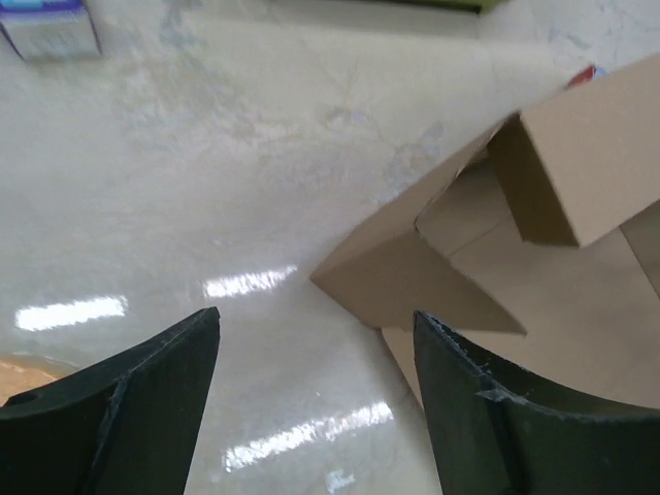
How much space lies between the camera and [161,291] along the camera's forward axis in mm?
267

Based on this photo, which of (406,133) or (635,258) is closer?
(406,133)

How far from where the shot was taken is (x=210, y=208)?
291 millimetres

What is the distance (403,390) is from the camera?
0.310 m

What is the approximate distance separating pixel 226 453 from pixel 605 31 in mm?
645

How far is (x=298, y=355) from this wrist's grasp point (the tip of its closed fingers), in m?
0.151

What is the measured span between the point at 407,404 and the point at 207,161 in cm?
23.9

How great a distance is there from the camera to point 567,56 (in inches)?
18.79

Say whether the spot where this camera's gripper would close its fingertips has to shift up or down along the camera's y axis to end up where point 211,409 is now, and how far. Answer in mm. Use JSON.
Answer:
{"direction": "down", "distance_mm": 80}

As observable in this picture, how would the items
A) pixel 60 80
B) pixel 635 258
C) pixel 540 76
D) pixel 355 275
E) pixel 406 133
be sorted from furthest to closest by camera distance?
pixel 540 76 → pixel 635 258 → pixel 406 133 → pixel 60 80 → pixel 355 275

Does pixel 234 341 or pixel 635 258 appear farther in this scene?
pixel 635 258

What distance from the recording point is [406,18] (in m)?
0.400

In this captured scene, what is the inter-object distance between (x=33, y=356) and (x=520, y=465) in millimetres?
272

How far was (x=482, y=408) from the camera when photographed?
7.9cm

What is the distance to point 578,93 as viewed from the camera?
0.540 ft

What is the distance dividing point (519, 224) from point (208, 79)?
0.253m

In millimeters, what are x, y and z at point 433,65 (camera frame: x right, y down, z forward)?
(97, -185, 398)

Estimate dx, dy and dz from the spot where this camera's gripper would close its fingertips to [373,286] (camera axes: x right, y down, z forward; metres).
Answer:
(0.028, -0.005, 0.069)

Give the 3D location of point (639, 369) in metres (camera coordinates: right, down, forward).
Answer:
(0.302, 0.118, 0.396)

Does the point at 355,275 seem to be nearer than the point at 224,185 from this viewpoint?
Yes

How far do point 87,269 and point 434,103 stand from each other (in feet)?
1.067

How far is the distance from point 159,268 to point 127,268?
0.020m

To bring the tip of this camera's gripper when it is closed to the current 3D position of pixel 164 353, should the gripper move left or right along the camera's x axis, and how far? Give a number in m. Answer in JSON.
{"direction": "left", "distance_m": 0.035}

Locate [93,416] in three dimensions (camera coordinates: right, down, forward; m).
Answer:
(-0.043, 0.029, 0.070)

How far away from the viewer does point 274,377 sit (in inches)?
11.02

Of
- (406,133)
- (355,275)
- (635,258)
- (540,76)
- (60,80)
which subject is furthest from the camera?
(540,76)

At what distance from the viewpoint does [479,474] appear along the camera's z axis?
0.080 meters
